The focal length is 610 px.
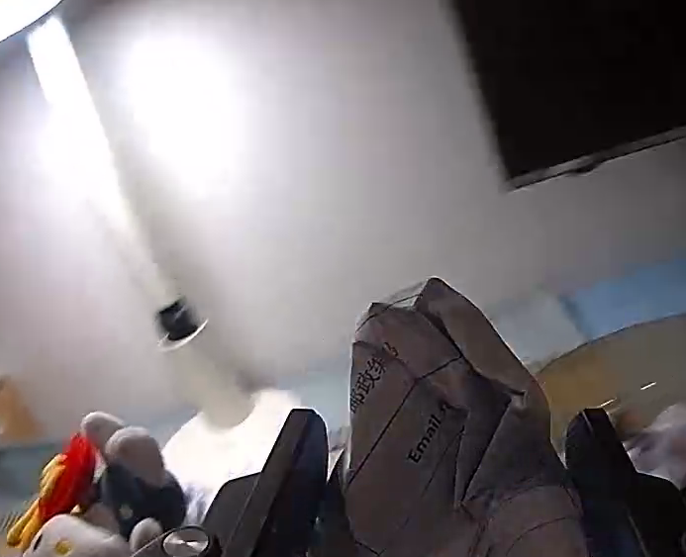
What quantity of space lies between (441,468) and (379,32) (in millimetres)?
464

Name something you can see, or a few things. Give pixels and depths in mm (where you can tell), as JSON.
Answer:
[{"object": "plush", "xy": [89, 517]}, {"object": "crumpled printed paper ball", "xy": [455, 488], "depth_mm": 106}]

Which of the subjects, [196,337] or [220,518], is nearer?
[220,518]

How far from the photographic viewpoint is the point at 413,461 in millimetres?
108

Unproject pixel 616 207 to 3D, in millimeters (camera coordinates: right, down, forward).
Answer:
(264, -70, 549)

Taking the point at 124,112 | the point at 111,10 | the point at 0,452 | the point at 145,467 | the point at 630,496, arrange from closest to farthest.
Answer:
the point at 630,496 → the point at 145,467 → the point at 111,10 → the point at 124,112 → the point at 0,452

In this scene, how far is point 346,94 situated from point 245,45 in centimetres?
10.1

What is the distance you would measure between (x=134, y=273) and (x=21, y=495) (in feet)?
1.09

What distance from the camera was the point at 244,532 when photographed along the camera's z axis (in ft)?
0.28

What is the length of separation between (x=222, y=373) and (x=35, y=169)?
0.28m

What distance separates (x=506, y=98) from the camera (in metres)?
0.42

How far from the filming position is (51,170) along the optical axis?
1.844 feet

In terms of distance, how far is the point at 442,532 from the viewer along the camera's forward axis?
0.347ft

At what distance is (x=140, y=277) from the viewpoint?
0.52m

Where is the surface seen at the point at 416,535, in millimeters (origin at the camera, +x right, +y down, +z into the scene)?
(12, 48, 107)

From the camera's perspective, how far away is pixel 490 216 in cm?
55.9

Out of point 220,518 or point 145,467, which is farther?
point 145,467

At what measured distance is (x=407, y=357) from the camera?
0.11 metres
